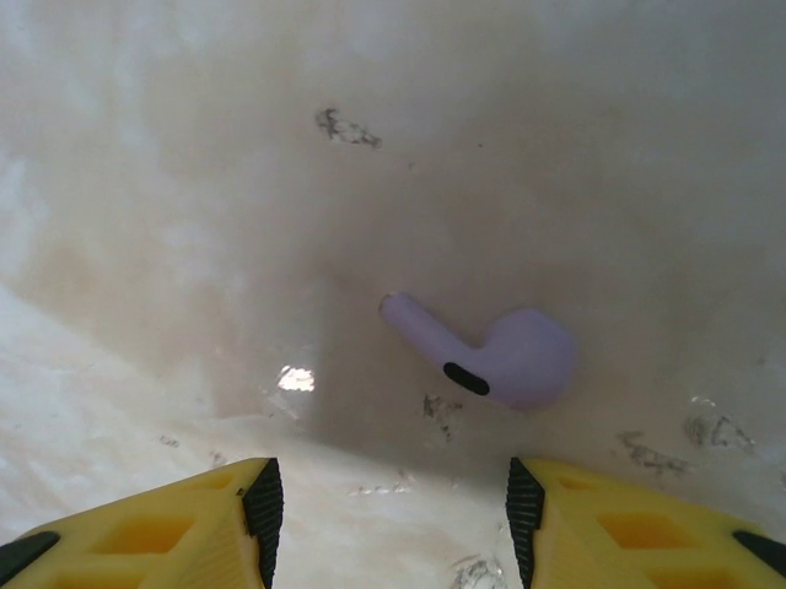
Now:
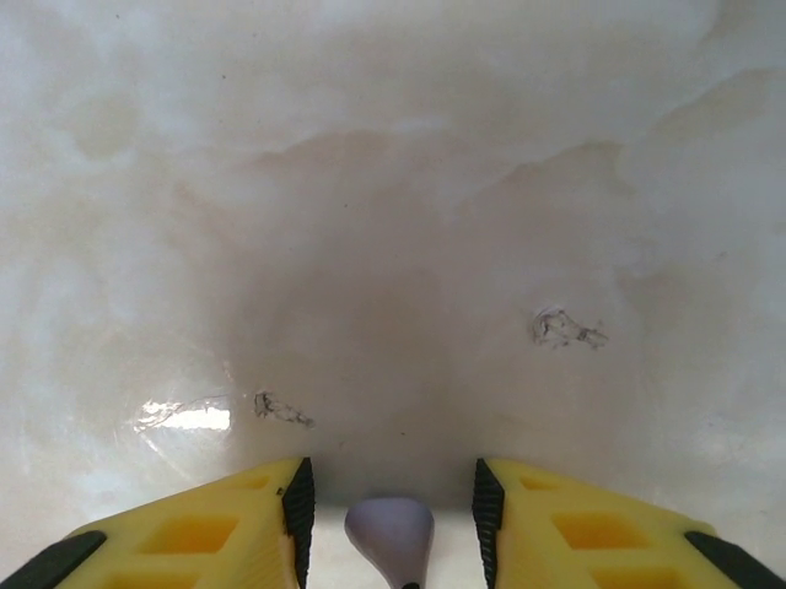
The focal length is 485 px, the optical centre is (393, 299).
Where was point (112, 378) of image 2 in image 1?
[187, 114]
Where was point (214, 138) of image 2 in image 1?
out of view
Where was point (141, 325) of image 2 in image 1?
[209, 47]
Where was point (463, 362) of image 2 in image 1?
[550, 35]
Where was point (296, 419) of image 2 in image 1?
[362, 138]
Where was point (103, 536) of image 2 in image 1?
on the gripper
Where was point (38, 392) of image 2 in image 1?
[128, 138]
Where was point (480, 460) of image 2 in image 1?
on the gripper
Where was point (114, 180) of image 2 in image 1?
out of view
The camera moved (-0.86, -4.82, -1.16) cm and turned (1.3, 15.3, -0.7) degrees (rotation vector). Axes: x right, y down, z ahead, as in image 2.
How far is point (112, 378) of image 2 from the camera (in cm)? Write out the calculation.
Same point in image 1: (187, 114)
Lens distortion: small
Corrected for the turn = (187, 114) rotated by (-1.3, -15.3, 0.7) degrees = (16, 92)
Disparity in y = 92 − 378 = -286 px
Pixels from centre = 92 − 299 = -207 px
Depth = (focal length × move down − pixels from centre × move ahead) / disparity = (485 × (-4.82) − (-207) × (-1.16)) / (-286) = (-2337.7 − 240.12) / (-286) = -2577.82 / (-286) = 9.0 cm
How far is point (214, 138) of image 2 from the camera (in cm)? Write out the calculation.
Same point in image 1: out of view, so can't triangulate
Depth by eye ≈ 7.7 cm
